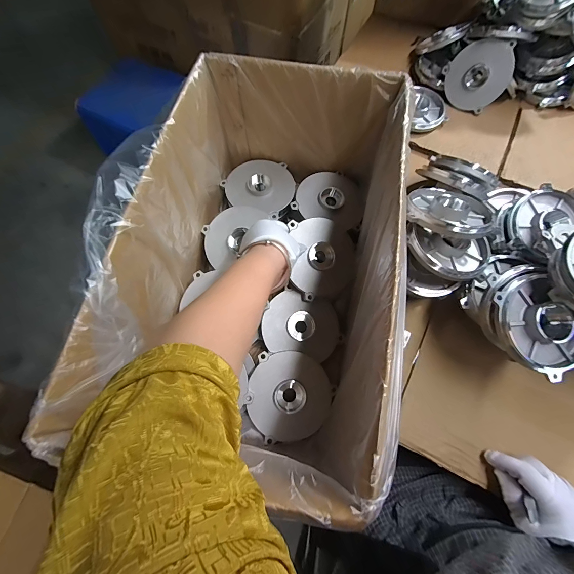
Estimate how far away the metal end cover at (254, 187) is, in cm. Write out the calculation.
Edge pixels: (220, 185), (296, 185)
Physical size ≈ 12.5 cm
Apparent size = 296 - 220 = 76 px
Focal length ≈ 290 px
Depth = focal length * physical size / apparent size = 290 * 12.5 / 76 = 47.7 cm
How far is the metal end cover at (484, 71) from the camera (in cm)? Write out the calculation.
Edge pixels: (477, 40), (477, 113)
Physical size ≈ 14.4 cm
Apparent size = 113 - 40 = 73 px
Depth = focal length * physical size / apparent size = 290 * 14.4 / 73 = 57.2 cm
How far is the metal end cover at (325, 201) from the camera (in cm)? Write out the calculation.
Edge pixels: (295, 200), (363, 200)
Physical size ≈ 11.1 cm
Apparent size = 363 - 295 = 68 px
Depth = focal length * physical size / apparent size = 290 * 11.1 / 68 = 47.3 cm
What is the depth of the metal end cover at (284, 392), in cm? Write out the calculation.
Edge pixels: (289, 351), (289, 442)
Physical size ≈ 12.1 cm
Apparent size = 442 - 351 = 91 px
Depth = focal length * physical size / apparent size = 290 * 12.1 / 91 = 38.6 cm
